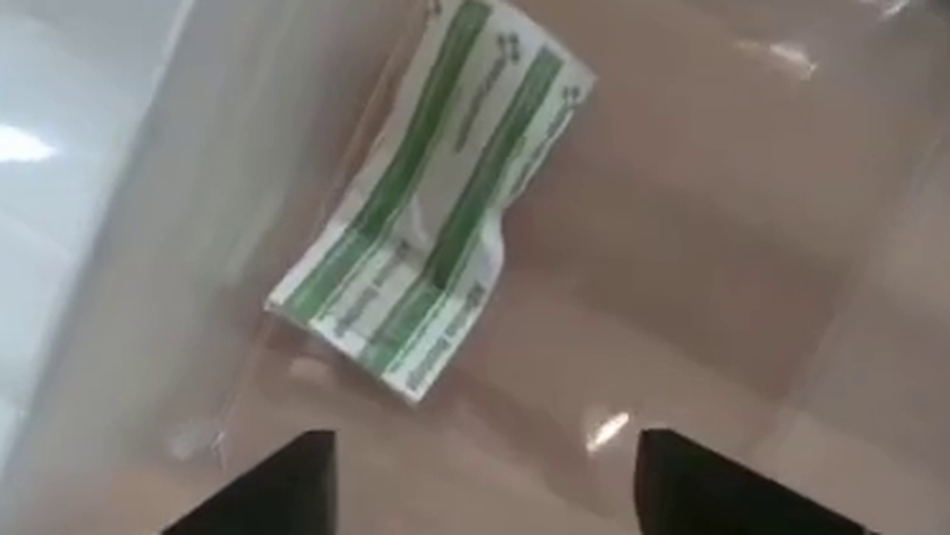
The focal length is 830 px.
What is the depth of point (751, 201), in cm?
18.8
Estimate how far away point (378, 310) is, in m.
0.19
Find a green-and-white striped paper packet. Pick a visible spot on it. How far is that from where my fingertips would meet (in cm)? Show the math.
Where the fingertips would meet: at (503, 464), depth ~ 10.9 cm
Green-and-white striped paper packet: at (431, 193), depth ~ 18.9 cm
Ahead = object depth - fingertip depth = 18.9 - 10.9 = 8.0 cm
Right of the fingertips ~ -0.9 cm
Down from the fingertips ~ -4.8 cm
Straight-line distance = sqrt(ahead**2 + right**2 + down**2) = sqrt(8.0**2 + (-0.9)**2 + (-4.8)**2) = 9.4 cm
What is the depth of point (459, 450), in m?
0.20
